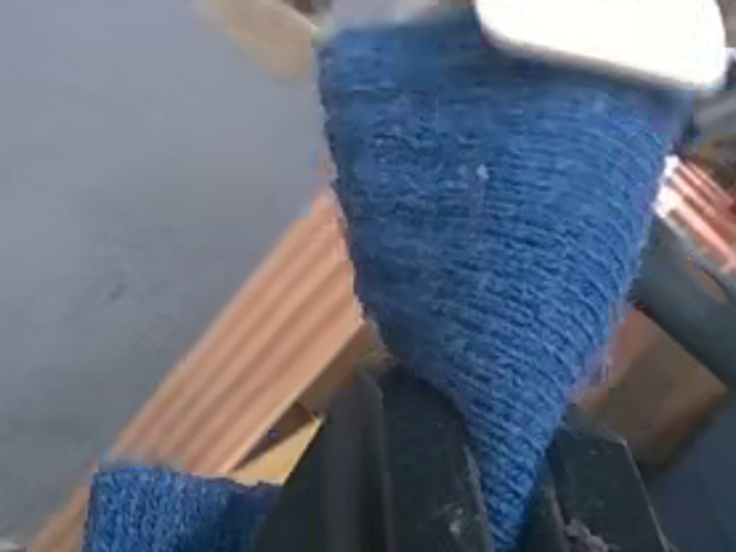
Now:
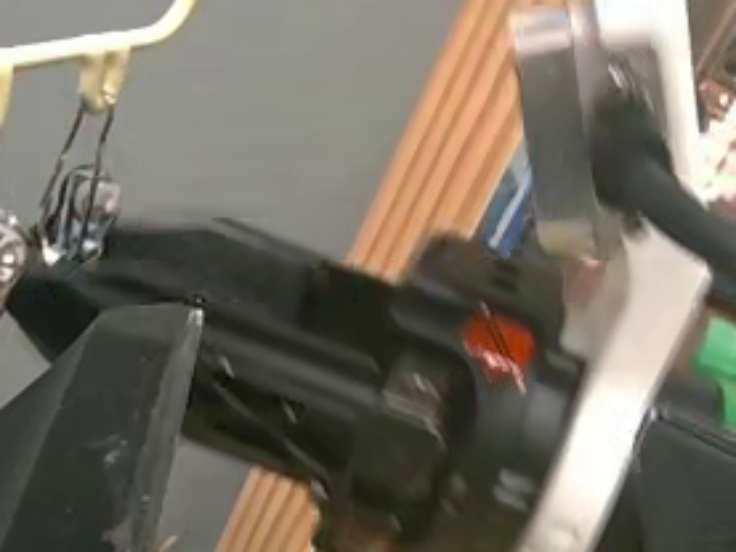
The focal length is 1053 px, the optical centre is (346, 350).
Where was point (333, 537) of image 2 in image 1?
moved
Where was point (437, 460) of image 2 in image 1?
moved
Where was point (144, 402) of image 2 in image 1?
on the gripper
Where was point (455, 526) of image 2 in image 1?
moved
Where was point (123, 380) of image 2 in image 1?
on the gripper
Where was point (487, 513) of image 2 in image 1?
moved
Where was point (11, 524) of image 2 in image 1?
on the gripper
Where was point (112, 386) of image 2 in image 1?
on the gripper
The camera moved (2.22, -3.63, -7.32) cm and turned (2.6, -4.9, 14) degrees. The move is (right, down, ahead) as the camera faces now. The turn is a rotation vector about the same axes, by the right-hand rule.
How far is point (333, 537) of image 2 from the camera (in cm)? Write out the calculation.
Same point in image 1: it moved, so can't triangulate
Depth by eye ≈ 16.4 cm
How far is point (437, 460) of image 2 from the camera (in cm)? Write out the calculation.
Same point in image 1: it moved, so can't triangulate
Depth by eye ≈ 15.4 cm
